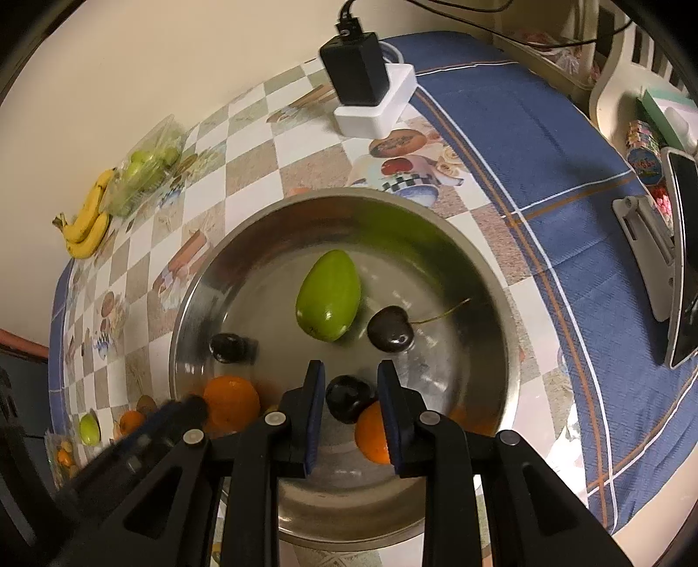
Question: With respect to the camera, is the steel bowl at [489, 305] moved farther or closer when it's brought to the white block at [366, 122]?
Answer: farther

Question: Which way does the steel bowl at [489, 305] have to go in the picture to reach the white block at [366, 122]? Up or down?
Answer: up

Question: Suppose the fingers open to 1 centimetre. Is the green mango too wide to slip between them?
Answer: yes

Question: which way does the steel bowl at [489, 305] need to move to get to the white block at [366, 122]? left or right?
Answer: left

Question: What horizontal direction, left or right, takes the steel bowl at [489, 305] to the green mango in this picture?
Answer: left

